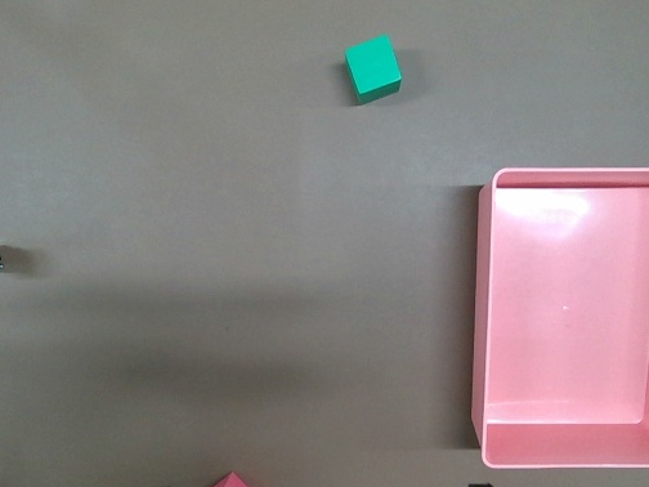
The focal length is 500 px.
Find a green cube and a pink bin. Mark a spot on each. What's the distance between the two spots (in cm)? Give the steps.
Green cube: at (370, 61), depth ~ 53.3 cm
Pink bin: at (601, 260), depth ~ 60.9 cm
Gap in the image plane ~ 35.4 cm
Depth gap = 60.9 - 53.3 = 7.6 cm
Straight-line distance = sqrt(gap in the image plane**2 + depth gap**2) = sqrt(35.4**2 + 7.6**2) = 36.2 cm
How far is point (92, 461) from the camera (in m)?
0.670
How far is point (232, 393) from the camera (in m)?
0.650
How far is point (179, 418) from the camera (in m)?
0.657
